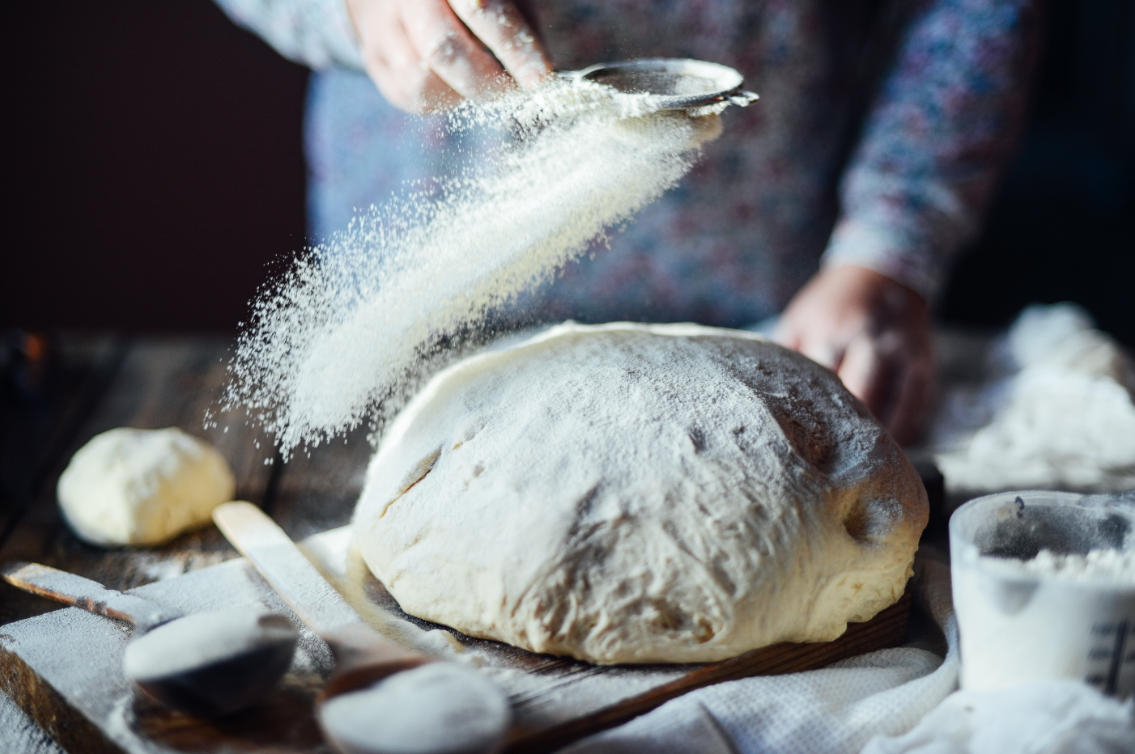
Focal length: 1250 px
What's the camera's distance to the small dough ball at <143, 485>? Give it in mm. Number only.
669

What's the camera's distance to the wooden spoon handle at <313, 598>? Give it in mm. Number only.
546

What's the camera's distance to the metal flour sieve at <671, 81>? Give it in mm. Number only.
601

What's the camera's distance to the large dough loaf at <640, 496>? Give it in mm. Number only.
517

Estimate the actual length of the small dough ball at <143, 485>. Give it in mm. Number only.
95

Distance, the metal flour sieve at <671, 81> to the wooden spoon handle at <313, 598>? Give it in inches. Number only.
11.6

